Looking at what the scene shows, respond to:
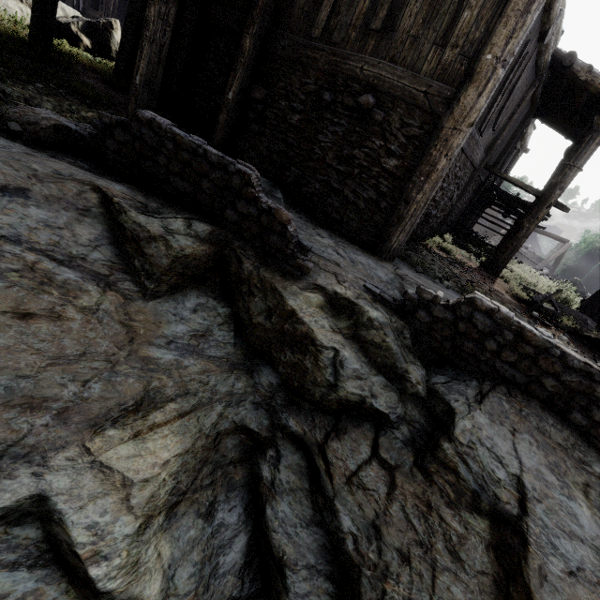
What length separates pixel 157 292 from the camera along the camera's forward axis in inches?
128

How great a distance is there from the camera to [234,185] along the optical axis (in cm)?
363

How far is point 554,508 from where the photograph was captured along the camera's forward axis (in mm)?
2945

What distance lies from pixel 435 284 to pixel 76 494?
20.1 ft

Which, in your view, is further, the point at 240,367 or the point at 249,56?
the point at 249,56

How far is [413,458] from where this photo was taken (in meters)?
3.33

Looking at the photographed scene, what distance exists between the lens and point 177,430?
2779 millimetres

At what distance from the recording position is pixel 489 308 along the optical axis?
3.60 m

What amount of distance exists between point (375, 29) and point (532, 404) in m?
6.43

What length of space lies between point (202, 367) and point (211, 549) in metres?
1.72

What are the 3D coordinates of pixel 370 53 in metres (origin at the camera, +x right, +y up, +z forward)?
(1.30, 4.53, 5.52)

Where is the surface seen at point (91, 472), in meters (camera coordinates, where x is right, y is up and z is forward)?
(-1.54, -1.27, 2.21)

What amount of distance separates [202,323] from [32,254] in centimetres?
163

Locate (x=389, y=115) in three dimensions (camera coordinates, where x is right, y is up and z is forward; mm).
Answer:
(1646, 3387, 5516)

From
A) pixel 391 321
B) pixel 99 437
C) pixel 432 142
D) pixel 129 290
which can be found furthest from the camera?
pixel 432 142

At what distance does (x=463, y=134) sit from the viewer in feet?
16.2

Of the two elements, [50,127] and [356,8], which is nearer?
[50,127]

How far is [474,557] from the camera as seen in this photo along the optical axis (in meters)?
2.86

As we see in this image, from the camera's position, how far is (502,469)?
312 cm

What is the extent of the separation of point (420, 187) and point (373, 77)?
88.6 inches

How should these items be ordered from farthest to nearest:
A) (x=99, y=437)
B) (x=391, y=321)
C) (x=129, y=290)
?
1. (x=391, y=321)
2. (x=129, y=290)
3. (x=99, y=437)

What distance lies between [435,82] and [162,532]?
7.03 metres
